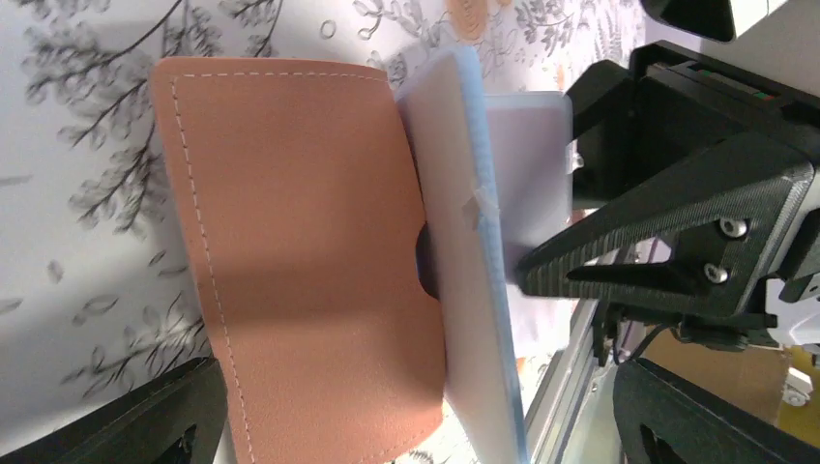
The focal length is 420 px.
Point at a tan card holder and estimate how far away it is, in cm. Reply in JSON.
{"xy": [288, 159], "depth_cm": 9.6}
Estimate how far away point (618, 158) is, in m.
0.180
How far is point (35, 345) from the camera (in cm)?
7.2
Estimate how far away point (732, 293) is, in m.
0.136
